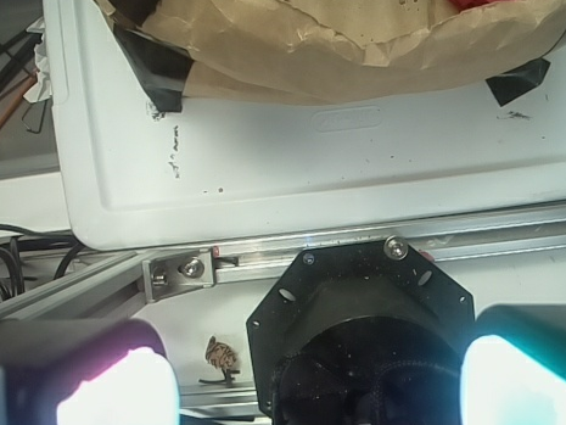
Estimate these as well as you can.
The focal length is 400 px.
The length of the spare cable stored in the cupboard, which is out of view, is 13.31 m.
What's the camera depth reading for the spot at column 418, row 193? 27.3 centimetres
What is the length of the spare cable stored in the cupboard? The spare cable stored in the cupboard is 13.31 m long.
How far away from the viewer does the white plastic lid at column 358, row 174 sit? 27.8 centimetres
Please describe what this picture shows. The picture shows a brown paper item on a white plastic-looking panel, with metal rails, a black octagonal plate and two brightly lit gripper fingers in the foreground.
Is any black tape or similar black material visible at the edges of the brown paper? Yes, it is.
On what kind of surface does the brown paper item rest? It rests on a white, plastic-looking panel with rounded corners.
